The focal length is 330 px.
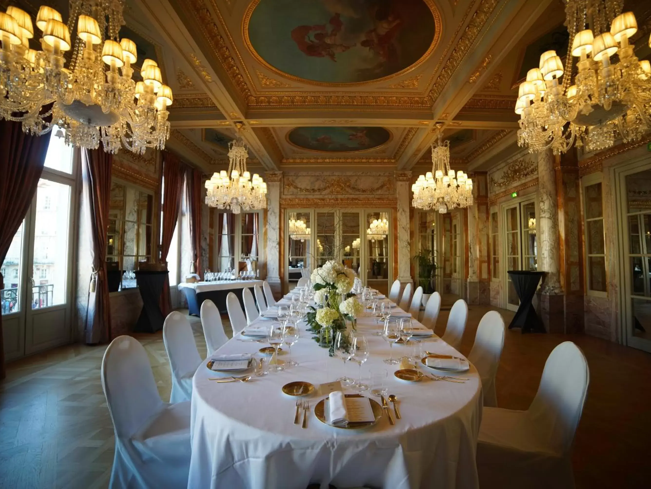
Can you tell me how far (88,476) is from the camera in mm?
2040

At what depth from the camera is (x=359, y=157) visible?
8472 mm

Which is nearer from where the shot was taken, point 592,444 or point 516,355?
point 592,444

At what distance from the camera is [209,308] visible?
2965 millimetres

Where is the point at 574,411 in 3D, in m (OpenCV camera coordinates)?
(1.15, 0.77, 1.49)

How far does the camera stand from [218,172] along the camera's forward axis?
29.4 feet

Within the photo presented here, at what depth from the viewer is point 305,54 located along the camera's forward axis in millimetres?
4185

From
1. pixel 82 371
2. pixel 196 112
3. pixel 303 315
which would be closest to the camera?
pixel 303 315

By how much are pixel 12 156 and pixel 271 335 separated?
3.96 m

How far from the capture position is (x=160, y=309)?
242 inches

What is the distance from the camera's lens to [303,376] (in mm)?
1679

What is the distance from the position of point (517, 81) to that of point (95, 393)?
250 inches

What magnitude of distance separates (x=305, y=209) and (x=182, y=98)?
418cm

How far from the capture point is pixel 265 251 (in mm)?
8725

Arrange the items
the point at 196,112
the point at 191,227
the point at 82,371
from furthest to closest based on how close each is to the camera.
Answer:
the point at 191,227, the point at 196,112, the point at 82,371

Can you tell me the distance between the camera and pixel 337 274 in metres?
2.16

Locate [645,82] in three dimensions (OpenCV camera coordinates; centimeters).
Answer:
(247, -125, 247)

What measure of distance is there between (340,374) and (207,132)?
6593 millimetres

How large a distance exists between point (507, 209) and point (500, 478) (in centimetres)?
759

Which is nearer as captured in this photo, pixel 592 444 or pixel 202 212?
pixel 592 444

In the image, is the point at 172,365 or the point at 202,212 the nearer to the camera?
the point at 172,365

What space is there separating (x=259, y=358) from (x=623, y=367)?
445 cm

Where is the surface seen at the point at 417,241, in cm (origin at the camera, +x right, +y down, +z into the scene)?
(249, -7, 884)
